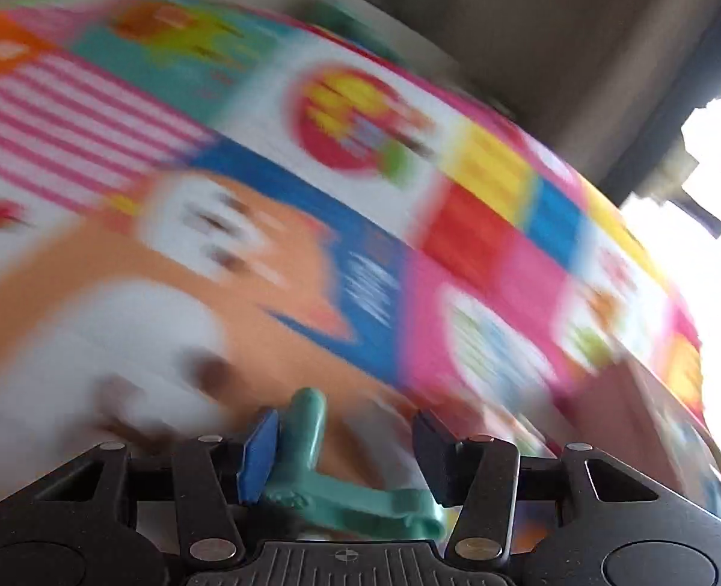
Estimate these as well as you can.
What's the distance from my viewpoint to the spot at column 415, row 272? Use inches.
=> About 14.1 inches.
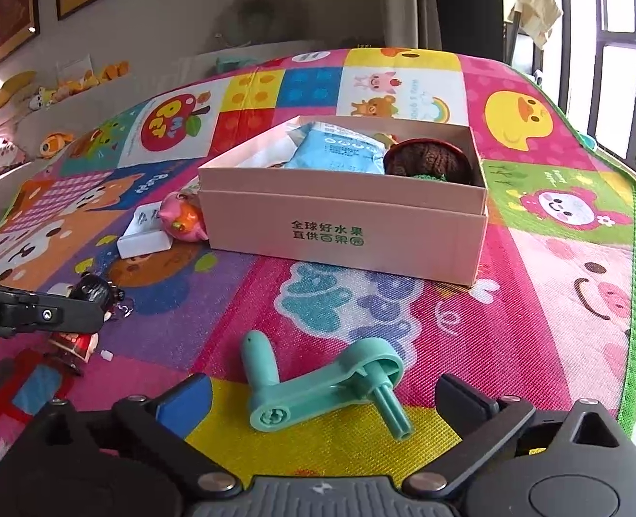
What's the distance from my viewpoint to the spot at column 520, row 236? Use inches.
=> About 10.8 inches.
